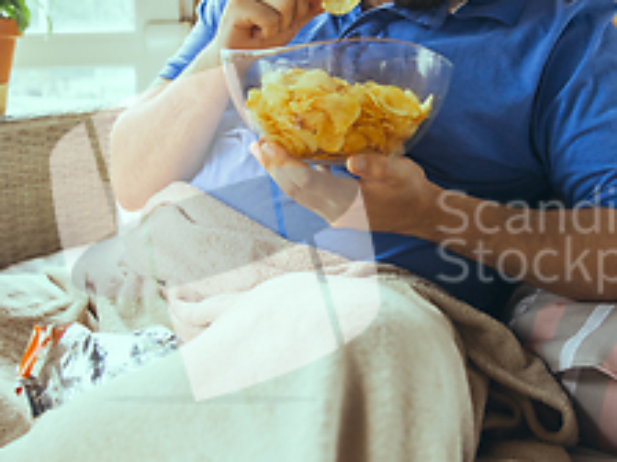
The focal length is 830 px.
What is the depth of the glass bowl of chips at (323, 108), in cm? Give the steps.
Endpoints: (227, 86), (452, 67)
Actual span ≈ 22.3 cm
Span in the image = √((452 - 227)² + (86 - 67)²) = 226 px
Depth = focal length · actual span / span in the image = 830 · 22.3 / 226 = 81.9 cm
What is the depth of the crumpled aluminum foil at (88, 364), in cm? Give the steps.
Endpoints: (28, 403), (174, 333)
Actual span ≈ 16.3 cm
Span in the image = √((174 - 28)² + (403 - 333)²) = 162 px
Depth = focal length · actual span / span in the image = 830 · 16.3 / 162 = 83.5 cm
